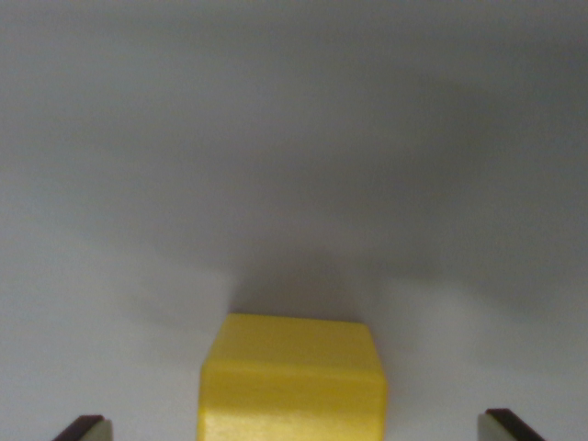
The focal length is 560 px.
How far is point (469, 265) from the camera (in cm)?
16.7
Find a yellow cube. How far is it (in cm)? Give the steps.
Position in the image: (292, 380)
Edges: (200, 377), (383, 377)
Apparent span = 383 - 200 = 183 px
Physical span ≈ 4.2 cm
Depth = focal length * physical span / apparent span = 560 * 4.2 / 183 = 12.9 cm
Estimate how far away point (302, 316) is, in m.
0.170
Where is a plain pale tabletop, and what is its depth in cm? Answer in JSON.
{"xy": [294, 110], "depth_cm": 16.2}
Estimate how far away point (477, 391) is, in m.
0.172
